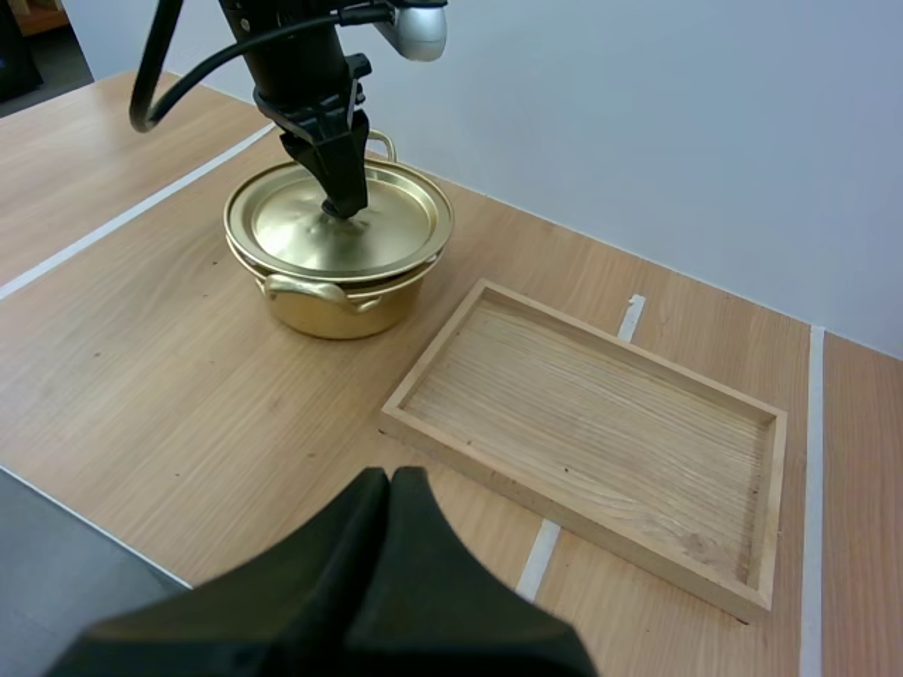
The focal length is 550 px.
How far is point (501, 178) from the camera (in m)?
0.56
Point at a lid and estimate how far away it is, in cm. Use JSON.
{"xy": [277, 224], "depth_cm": 40.5}
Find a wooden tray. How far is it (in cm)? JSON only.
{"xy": [651, 459], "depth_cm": 38.6}
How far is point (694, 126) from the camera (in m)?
0.45
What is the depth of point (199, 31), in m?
0.61
